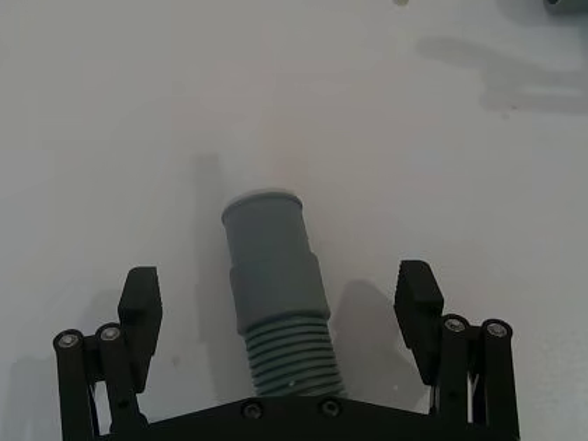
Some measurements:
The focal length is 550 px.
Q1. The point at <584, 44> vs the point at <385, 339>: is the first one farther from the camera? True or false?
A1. True

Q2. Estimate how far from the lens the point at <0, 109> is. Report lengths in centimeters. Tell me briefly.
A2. Maybe 20.6 centimeters.

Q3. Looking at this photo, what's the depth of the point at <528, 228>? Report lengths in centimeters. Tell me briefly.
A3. Around 18.3 centimeters.

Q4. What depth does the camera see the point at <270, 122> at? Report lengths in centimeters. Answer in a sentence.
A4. It's about 20.0 centimeters away.

